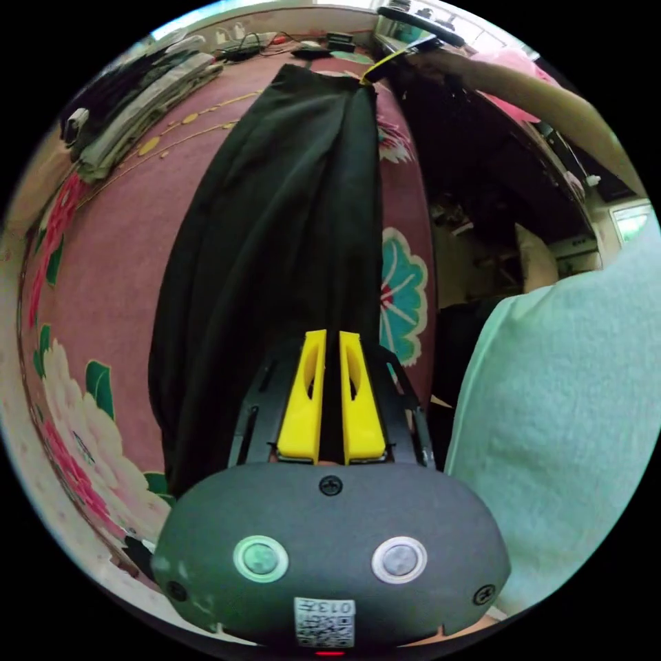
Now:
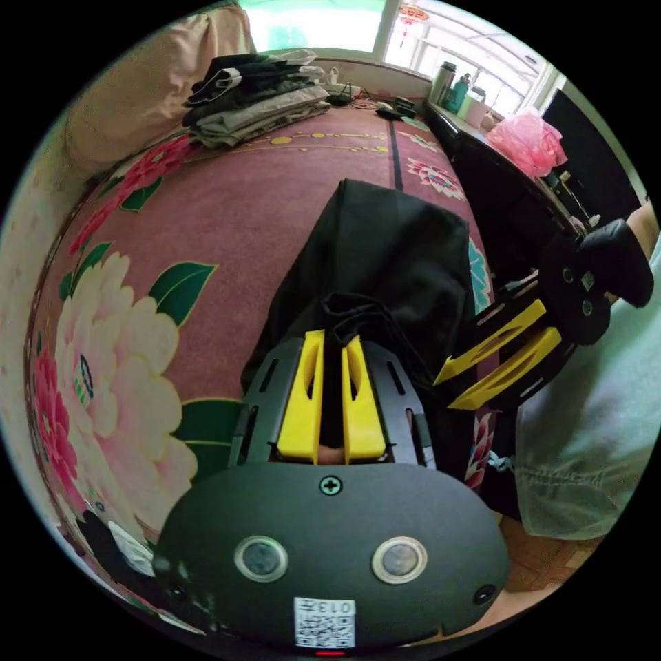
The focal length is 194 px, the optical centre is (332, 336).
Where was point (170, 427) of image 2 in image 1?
[145, 485]
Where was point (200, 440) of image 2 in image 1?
[163, 494]
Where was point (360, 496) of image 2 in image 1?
on the gripper
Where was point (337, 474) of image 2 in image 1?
on the gripper
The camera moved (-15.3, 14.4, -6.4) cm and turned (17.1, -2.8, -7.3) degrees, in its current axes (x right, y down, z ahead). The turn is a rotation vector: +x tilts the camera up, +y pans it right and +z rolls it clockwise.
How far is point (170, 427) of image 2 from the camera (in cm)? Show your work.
Match in image 1: (145, 485)
Lens distortion: too large to triangulate
Depth by eye ≈ 17.2 cm
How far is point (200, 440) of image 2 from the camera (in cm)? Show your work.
Match in image 1: (163, 494)
Lens distortion: too large to triangulate
Depth by eye ≈ 17.3 cm
